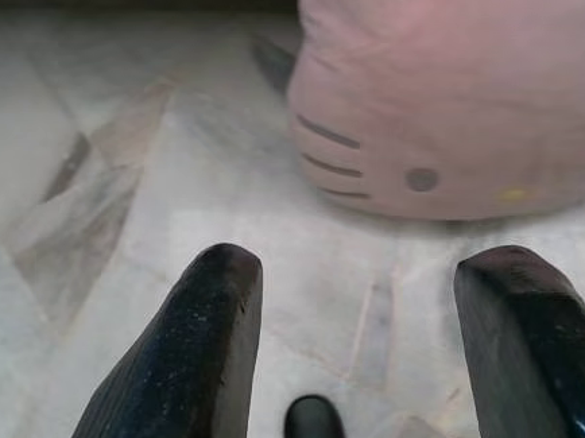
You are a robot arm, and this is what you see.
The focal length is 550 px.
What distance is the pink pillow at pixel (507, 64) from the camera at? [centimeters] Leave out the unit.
42.1

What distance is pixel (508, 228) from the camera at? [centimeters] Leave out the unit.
65.1

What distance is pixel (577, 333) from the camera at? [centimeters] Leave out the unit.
6.4

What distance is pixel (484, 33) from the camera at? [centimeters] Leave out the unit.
41.0

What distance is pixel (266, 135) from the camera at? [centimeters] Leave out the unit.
72.2

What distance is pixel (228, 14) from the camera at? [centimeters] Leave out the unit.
81.5

